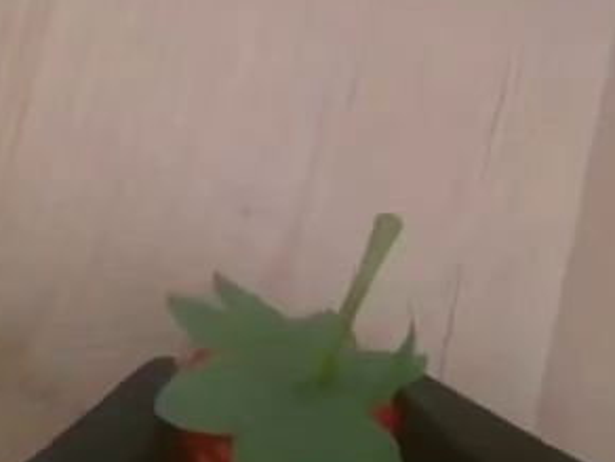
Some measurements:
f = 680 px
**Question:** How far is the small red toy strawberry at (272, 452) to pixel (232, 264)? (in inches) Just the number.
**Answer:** 1.4

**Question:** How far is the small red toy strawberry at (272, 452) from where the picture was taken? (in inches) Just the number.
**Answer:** 3.1

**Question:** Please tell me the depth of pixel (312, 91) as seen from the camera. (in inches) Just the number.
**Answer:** 4.5

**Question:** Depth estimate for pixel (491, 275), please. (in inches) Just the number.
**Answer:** 4.6

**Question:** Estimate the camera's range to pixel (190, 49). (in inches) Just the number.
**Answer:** 4.4

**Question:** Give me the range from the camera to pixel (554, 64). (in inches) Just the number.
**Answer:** 4.9

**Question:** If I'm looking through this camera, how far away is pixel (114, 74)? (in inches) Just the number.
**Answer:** 4.2

